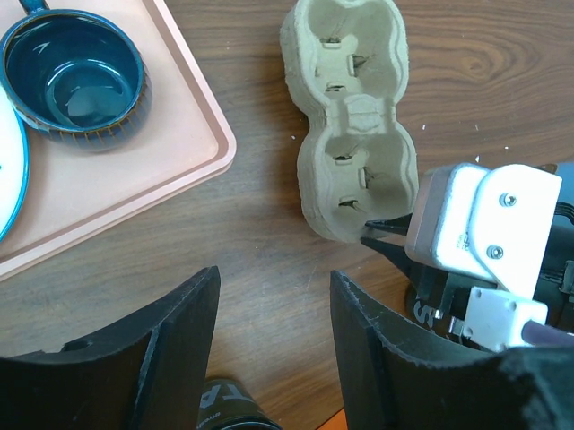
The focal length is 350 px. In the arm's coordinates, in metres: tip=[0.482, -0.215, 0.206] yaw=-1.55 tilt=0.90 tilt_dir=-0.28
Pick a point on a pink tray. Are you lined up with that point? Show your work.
Pink tray: at (82, 193)
Spot straight below the gripper: (209, 244)
Offset right in the picture ≈ -0.101 m
Offset up in the picture ≈ 0.043 m
Picture right, in the arm's axes = (cos(yaw), sin(yaw)) = (cos(-1.55), sin(-1.55)) = (0.021, -1.000)
Picture up, in the arm's axes = (-sin(yaw), cos(yaw)) = (1.000, 0.021)
Move = offset right · picture right + offset up · picture up = -0.101 · (0.021, -1.000) + 0.043 · (1.000, 0.021) = (0.041, 0.102) m
Target = tip + move = (0.482, -0.215) + (0.041, 0.102) = (0.523, -0.113) m
Distance to move = √(0.041² + 0.102²) = 0.110 m
Lined up (within 0.02 m)? 0.110 ≥ 0.02, so no
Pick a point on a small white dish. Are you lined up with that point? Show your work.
Small white dish: at (14, 156)
Spot straight below the gripper: (209, 244)
Offset right in the picture ≈ -0.140 m
Offset up in the picture ≈ 0.066 m
Picture right, in the arm's axes = (cos(yaw), sin(yaw)) = (cos(-1.55), sin(-1.55)) = (0.021, -1.000)
Picture up, in the arm's axes = (-sin(yaw), cos(yaw)) = (1.000, 0.021)
Move = offset right · picture right + offset up · picture up = -0.140 · (0.021, -1.000) + 0.066 · (1.000, 0.021) = (0.063, 0.141) m
Target = tip + move = (0.482, -0.215) + (0.063, 0.141) = (0.545, -0.074) m
Distance to move = √(0.063² + 0.141²) = 0.154 m
Lined up (within 0.02 m)? 0.154 ≥ 0.02, so no
